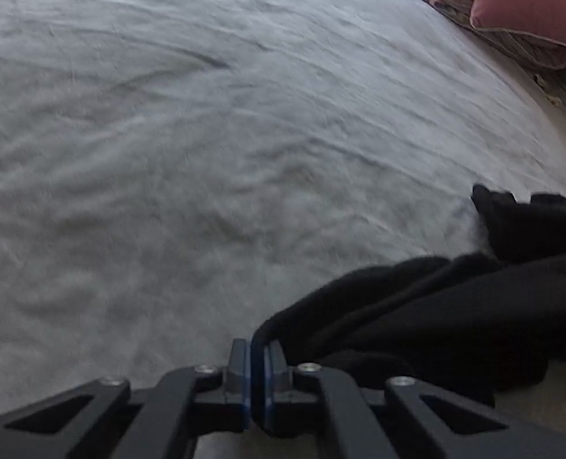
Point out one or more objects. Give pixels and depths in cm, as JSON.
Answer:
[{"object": "bed", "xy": [143, 99], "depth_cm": 24.2}]

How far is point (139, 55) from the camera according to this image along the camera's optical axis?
0.268m

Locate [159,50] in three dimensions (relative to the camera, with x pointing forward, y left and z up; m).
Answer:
(0.282, 0.086, 0.129)

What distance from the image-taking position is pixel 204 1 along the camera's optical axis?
36.8 cm

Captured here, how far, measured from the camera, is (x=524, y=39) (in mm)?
947

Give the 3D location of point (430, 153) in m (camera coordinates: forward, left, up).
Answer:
(0.371, -0.134, 0.069)

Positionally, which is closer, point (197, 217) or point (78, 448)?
point (78, 448)

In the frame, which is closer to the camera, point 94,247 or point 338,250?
point 94,247

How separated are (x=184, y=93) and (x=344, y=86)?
16.8cm

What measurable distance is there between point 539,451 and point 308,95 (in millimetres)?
307

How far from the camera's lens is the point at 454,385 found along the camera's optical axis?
195 mm

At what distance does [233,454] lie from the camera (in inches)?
5.64

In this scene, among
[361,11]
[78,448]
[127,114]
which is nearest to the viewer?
[78,448]

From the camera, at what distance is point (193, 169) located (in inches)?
8.80

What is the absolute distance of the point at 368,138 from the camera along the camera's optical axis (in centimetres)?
33.1

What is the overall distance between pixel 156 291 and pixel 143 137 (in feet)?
0.304

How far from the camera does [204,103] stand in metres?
0.265
